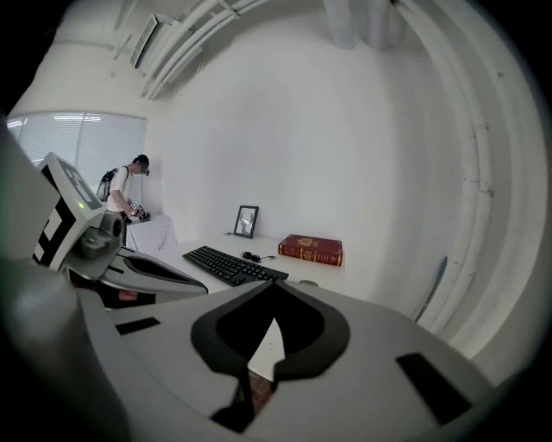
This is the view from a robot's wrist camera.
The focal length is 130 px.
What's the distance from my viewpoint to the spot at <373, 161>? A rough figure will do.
About 19 inches.
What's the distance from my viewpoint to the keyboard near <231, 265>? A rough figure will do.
About 17 inches.
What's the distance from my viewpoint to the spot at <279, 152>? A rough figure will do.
About 27 inches.
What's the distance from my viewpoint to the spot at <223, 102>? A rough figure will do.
About 33 inches.
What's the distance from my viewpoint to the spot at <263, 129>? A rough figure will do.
About 28 inches.
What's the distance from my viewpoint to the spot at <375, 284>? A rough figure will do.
About 21 inches.
